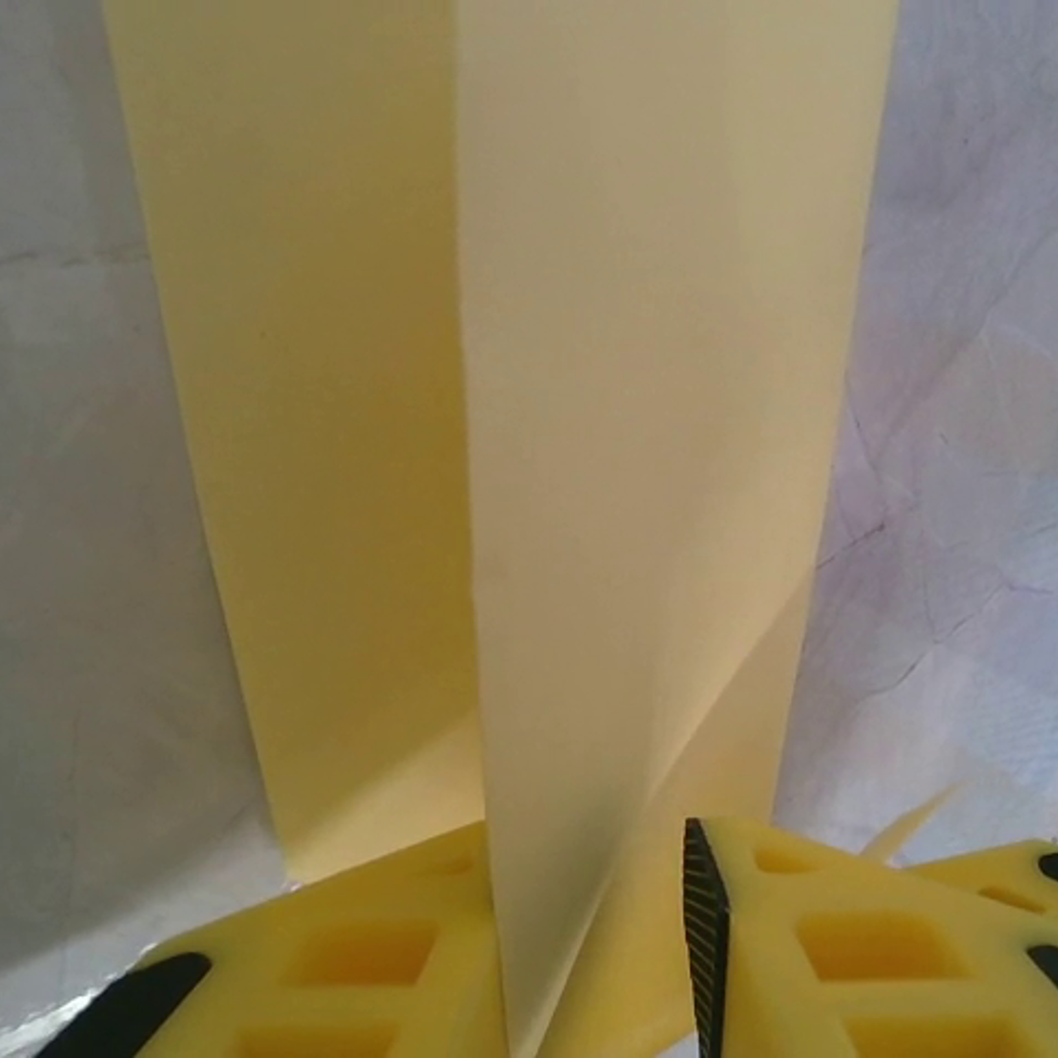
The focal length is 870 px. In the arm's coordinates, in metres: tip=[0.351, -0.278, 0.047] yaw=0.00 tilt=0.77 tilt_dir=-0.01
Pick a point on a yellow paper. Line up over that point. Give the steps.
Yellow paper: at (503, 263)
Where the gripper would land: (467, 743)
Offset right in the picture ≈ 0.008 m
Offset up in the picture ≈ 0.059 m
Picture right, in the arm's axes = (cos(yaw), sin(yaw)) = (cos(0.00), sin(0.00)) = (1.000, 0.000)
Picture up, in the arm's axes = (-sin(yaw), cos(yaw)) = (0.000, 1.000)
Move = offset right × picture right + offset up × picture up = 0.008 × (1.000, 0.000) + 0.059 × (0.000, 1.000) = (0.008, 0.059) m
Goal = tip + move = (0.351, -0.278) + (0.008, 0.059) = (0.359, -0.219) m
Length of the move = √(0.008² + 0.059²) = 0.060 m
Already lined up (within 0.02 m)? 0.060 ≥ 0.02, so no
